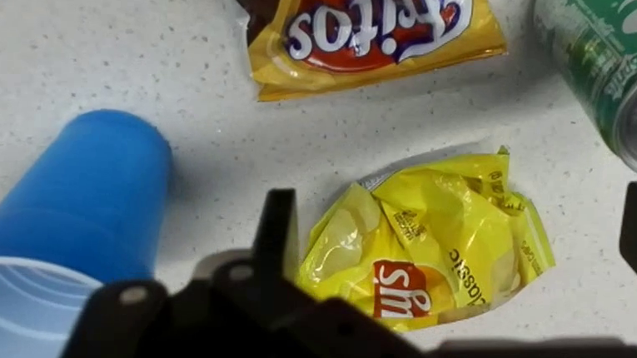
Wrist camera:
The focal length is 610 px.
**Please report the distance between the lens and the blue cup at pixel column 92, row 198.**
around 25.4 cm

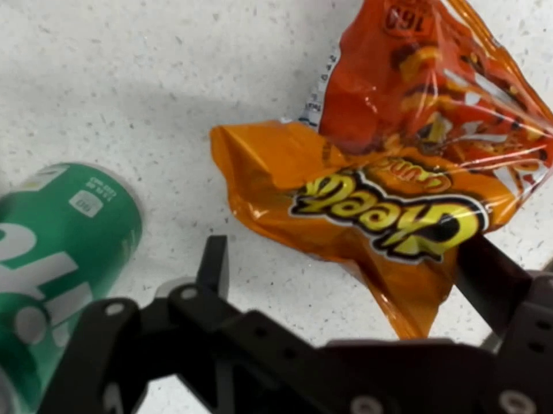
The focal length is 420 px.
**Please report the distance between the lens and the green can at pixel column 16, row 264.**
around 12.2 cm

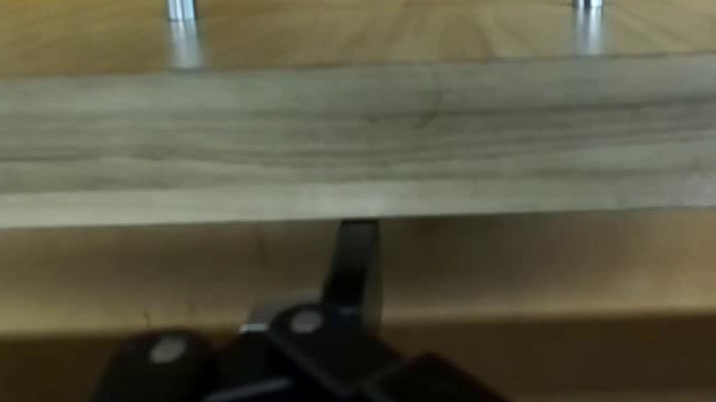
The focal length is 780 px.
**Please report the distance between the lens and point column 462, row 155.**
around 12.8 cm

